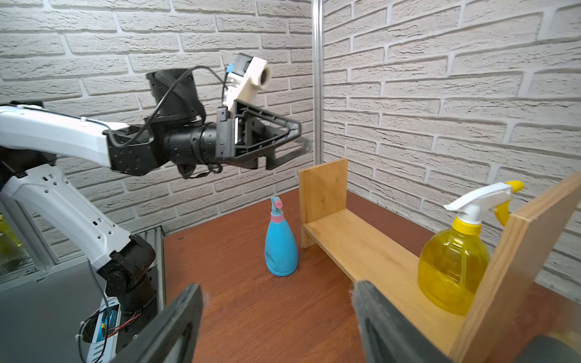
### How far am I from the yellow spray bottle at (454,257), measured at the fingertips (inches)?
The separation between the fingertips and the yellow spray bottle at (454,257) measures 13.5 in.

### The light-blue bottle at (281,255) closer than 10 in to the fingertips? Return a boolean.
false

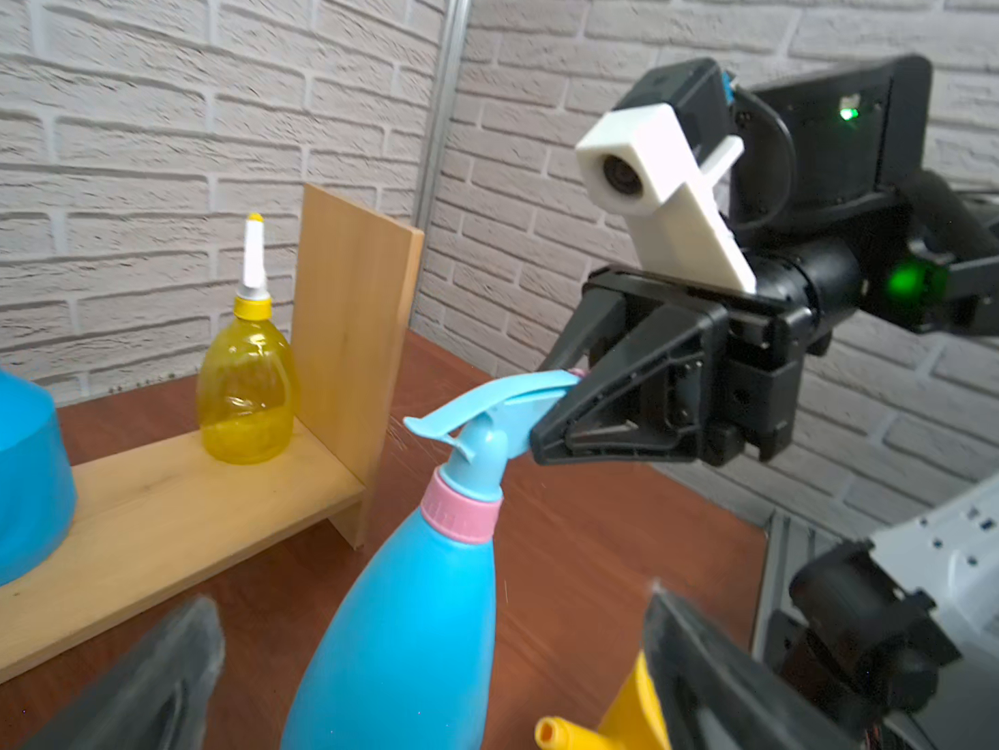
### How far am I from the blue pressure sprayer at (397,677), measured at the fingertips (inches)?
The separation between the fingertips and the blue pressure sprayer at (397,677) measures 3.8 in.

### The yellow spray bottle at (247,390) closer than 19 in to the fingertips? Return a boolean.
true

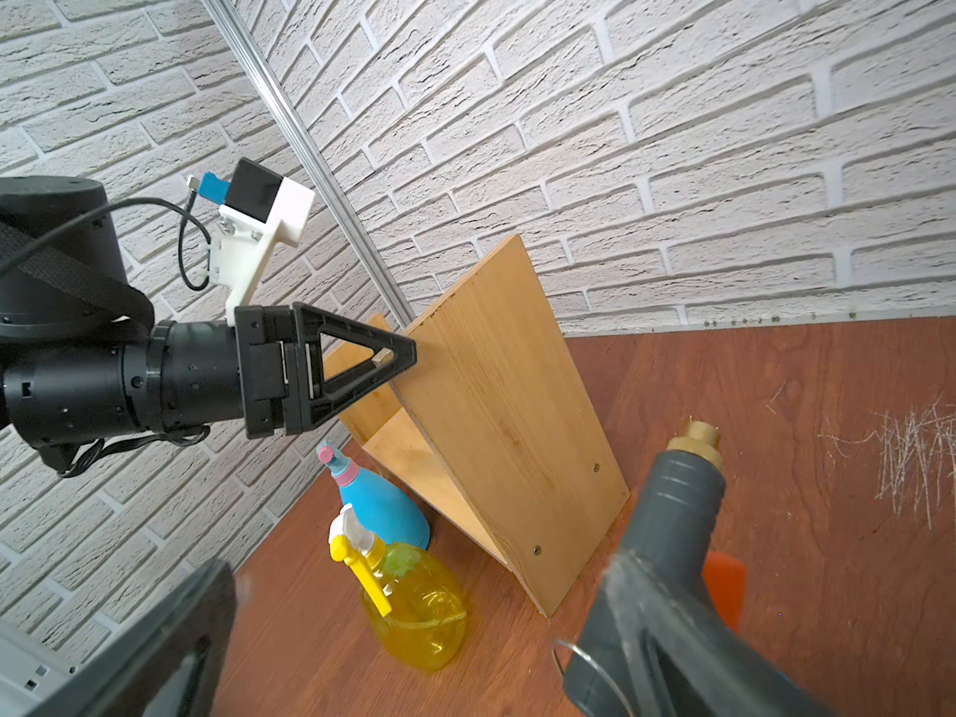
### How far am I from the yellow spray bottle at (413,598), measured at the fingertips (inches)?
The separation between the fingertips and the yellow spray bottle at (413,598) measures 13.1 in.

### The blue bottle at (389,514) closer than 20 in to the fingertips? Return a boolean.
true

